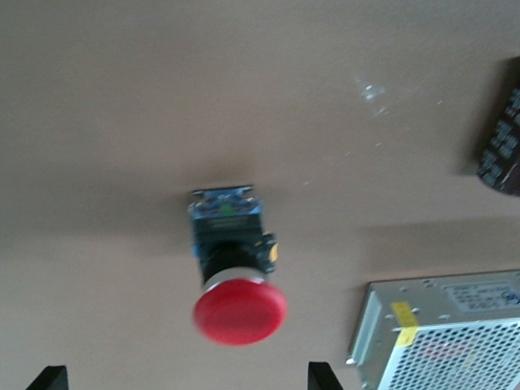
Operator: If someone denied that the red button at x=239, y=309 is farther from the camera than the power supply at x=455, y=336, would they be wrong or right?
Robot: right
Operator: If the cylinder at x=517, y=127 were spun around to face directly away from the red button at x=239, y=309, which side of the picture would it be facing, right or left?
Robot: right
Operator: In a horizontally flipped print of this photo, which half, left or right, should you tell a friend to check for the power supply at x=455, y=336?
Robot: left
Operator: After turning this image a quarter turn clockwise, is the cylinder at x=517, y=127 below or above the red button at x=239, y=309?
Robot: below
